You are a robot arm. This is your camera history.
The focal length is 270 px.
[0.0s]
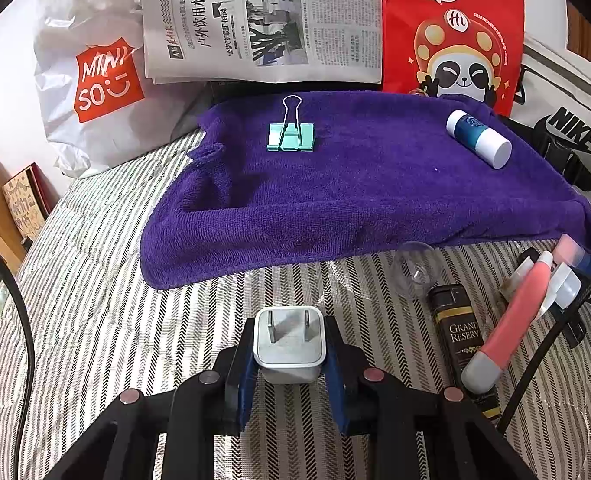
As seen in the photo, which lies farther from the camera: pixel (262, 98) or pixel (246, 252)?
pixel (262, 98)

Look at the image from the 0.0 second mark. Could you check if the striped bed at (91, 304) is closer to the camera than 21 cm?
yes

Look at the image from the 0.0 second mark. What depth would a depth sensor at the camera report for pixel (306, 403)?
roughly 10.0 cm

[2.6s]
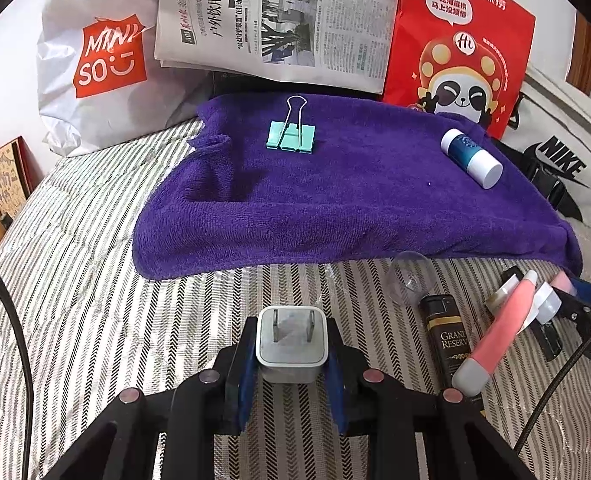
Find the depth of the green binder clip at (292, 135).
roughly 22.9 cm

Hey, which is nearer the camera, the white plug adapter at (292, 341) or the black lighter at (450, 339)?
the white plug adapter

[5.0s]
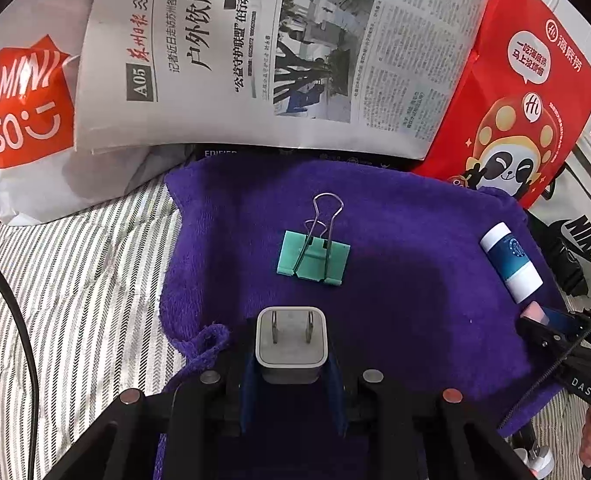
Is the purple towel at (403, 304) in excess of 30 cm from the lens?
no

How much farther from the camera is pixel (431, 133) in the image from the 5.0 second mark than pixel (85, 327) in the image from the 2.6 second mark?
9.5 cm

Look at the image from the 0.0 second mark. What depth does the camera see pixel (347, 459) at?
roughly 8.0 cm

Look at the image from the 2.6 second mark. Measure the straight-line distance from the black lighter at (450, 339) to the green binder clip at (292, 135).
roughly 20.3 cm

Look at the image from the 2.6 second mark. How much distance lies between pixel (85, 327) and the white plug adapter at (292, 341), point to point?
roughly 12.1 cm

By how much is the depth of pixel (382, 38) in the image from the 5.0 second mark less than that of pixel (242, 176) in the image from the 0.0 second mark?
6.2 cm

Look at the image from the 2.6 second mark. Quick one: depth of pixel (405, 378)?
roughly 10.9 cm

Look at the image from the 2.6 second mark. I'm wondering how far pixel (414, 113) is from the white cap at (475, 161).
roughly 10.2 cm

